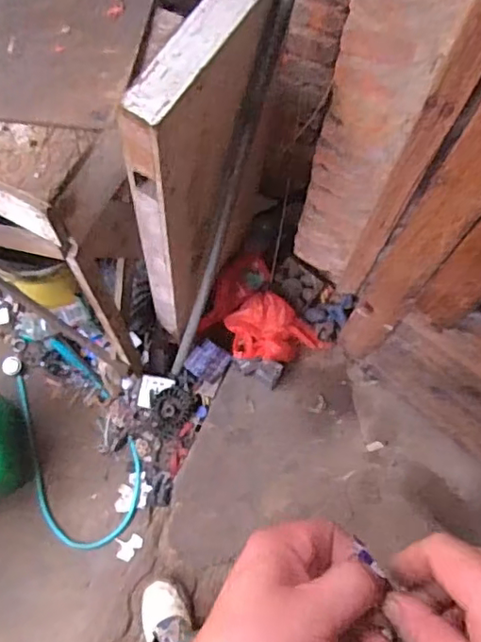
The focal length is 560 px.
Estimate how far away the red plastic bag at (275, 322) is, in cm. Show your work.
Edges: (232, 344), (327, 344)
Actual size ~ 24.0 cm
Apparent size = 327 - 232 = 95 px
Distance from the camera = focal length * actual size / apparent size = 560 * 24.0 / 95 = 141.5 cm
